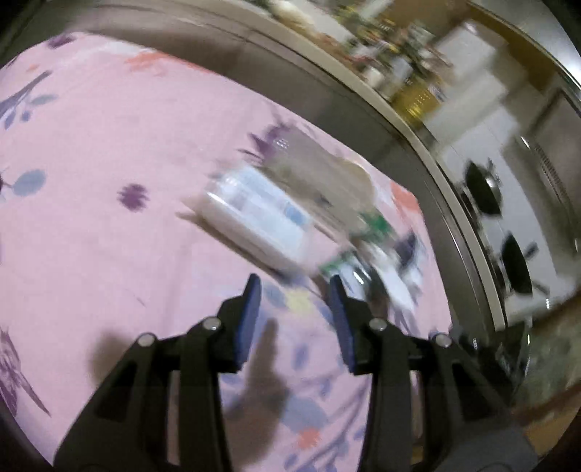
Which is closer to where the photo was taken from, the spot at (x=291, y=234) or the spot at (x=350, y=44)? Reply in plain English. That would be the spot at (x=291, y=234).
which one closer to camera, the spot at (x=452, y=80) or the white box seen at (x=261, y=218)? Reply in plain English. The white box seen at (x=261, y=218).
